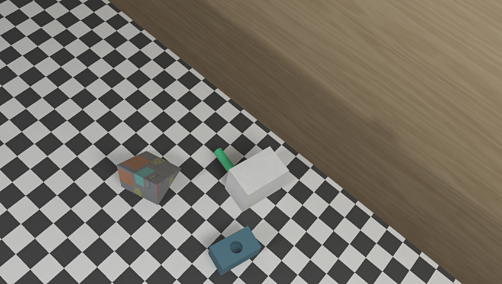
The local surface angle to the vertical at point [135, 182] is 0 degrees.
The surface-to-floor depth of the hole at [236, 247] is 12 millimeters.
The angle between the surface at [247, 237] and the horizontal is 0 degrees.
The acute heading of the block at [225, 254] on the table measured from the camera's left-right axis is 32 degrees.
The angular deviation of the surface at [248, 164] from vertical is 90 degrees.
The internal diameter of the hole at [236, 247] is 19 millimeters.
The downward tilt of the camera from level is 59 degrees.
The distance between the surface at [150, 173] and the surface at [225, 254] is 164 millimeters.
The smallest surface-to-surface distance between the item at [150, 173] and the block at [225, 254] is 109 millimeters.
